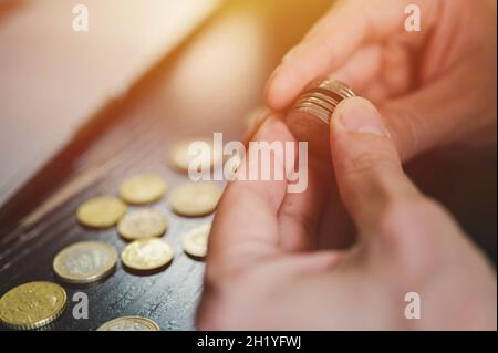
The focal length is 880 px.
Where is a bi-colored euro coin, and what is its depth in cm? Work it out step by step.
Position in the image: (85, 262)
Endpoints: (53, 268), (116, 257)
Size in pixels = sqrt((116 - 53)^2 + (268 - 257)^2) = 64 px
Real size: about 2.3 cm
Distance from the camera = focal length * real size / size in pixels = 880 * 2.3 / 64 = 31.6 cm
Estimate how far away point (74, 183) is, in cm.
36.7
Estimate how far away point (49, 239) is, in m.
0.33
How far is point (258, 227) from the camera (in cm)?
25.6
